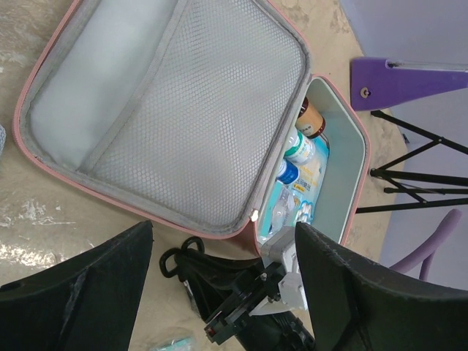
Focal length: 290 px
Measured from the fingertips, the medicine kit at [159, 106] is 0.152 meters away.
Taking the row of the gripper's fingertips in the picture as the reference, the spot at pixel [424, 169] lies above it.
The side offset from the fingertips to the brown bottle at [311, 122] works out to 0.118 meters to the right.
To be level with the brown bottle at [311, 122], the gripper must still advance 0.263 meters.
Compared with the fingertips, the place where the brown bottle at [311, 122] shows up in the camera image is higher.
